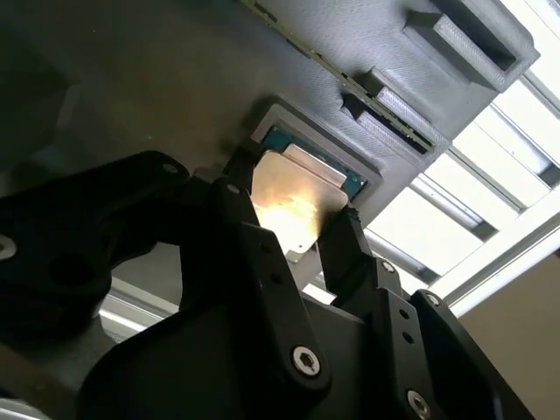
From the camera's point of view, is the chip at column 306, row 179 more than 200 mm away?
No.

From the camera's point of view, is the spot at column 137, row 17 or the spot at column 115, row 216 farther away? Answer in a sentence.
Between the spot at column 137, row 17 and the spot at column 115, row 216, the one that lies farther from the camera is the spot at column 137, row 17.

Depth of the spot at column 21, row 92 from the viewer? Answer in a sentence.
The camera sees the spot at column 21, row 92 at a depth of 139 mm.

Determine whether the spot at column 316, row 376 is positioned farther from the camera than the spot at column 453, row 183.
No.

